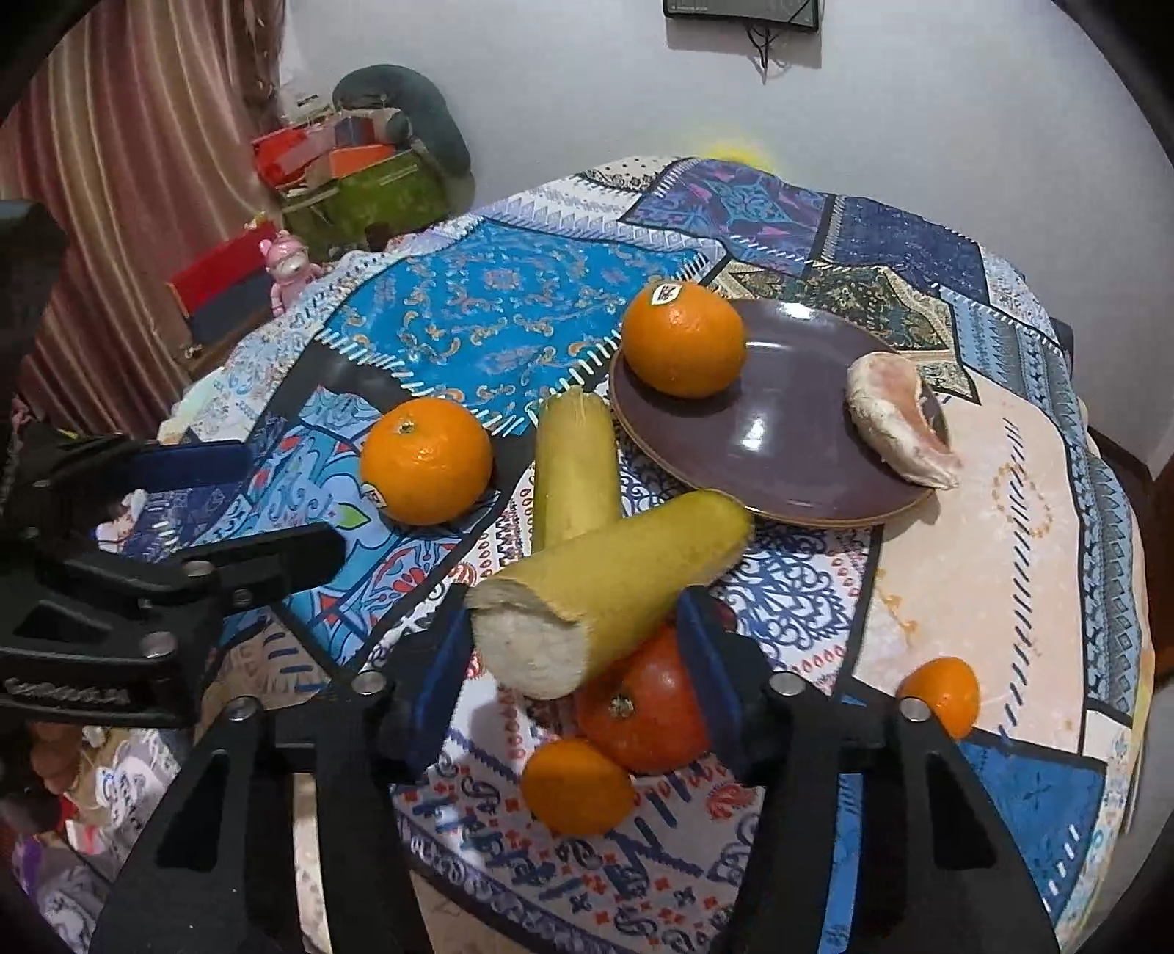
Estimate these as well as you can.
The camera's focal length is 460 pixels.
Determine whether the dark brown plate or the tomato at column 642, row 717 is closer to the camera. tomato
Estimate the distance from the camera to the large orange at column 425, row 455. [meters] 0.182
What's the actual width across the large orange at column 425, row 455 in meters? 0.054
